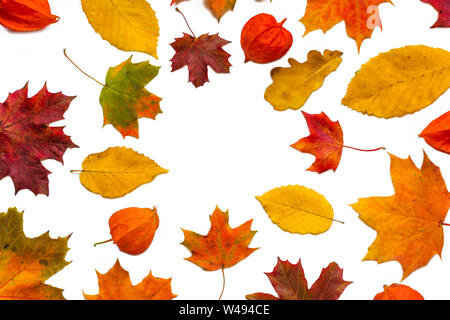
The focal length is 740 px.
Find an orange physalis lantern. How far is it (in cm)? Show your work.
Position in the image: (265, 39)
Endpoints: (241, 40), (291, 38)
Span in pixels = sqrt((291 - 241)**2 + (40 - 38)**2) = 50 px
True span ~ 4.8 cm
Depth = focal length * true span / span in pixels = 740 * 4.8 / 50 = 71.0 cm
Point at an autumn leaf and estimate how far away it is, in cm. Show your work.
Position in the image: (299, 284)
Endpoints: (246, 296), (351, 282)
Span in pixels = sqrt((351 - 246)**2 + (296 - 282)**2) = 106 px
True span ~ 9.7 cm
Depth = focal length * true span / span in pixels = 740 * 9.7 / 106 = 67.7 cm
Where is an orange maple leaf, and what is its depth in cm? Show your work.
Position in the image: (127, 290)
Endpoints: (83, 293), (171, 289)
Span in pixels = sqrt((171 - 83)**2 + (293 - 289)**2) = 88 px
True span ~ 8.1 cm
Depth = focal length * true span / span in pixels = 740 * 8.1 / 88 = 68.1 cm
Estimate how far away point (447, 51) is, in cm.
71.6
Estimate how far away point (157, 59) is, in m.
0.726
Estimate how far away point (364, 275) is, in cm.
68.8
